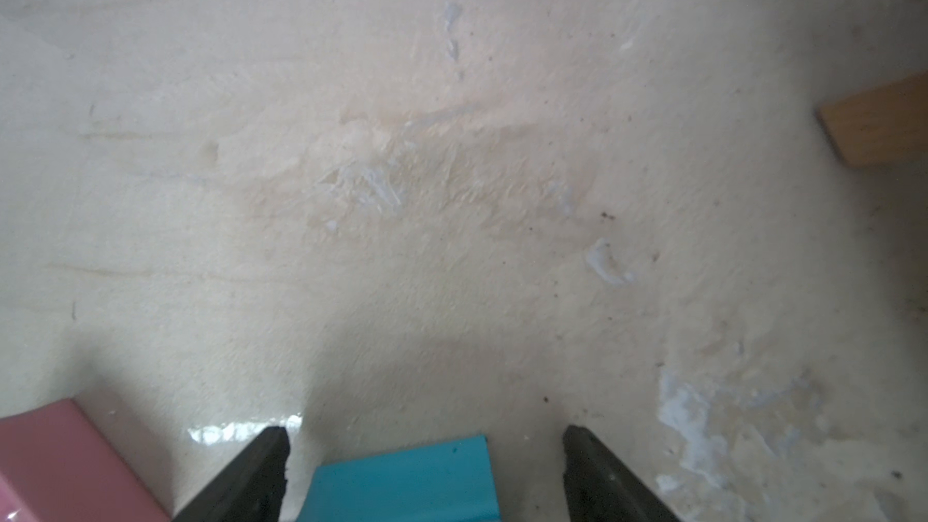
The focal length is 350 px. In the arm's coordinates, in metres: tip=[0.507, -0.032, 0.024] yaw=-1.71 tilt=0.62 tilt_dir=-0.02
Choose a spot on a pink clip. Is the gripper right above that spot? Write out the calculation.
Pink clip: pixel (51, 477)
Spot straight below the gripper: (428, 447)
Gap right in the image ≈ -0.102 m
Gap up in the image ≈ -0.007 m
Image right, in the arm's axes = (cos(yaw), sin(yaw)) = (cos(-1.71), sin(-1.71)) = (-0.139, -0.990)
Image up, in the arm's axes = (-sin(yaw), cos(yaw)) = (0.990, -0.139)
Move = gap right × image right + gap up × image up = -0.102 × (-0.139, -0.990) + (-0.007) × (0.990, -0.139) = (0.007, 0.102) m
New position = tip + move = (0.507, -0.032) + (0.007, 0.102) = (0.514, 0.070) m
Distance to move = √(0.007² + 0.102²) = 0.102 m
Lined up (within 0.02 m)? 0.102 ≥ 0.02, so no
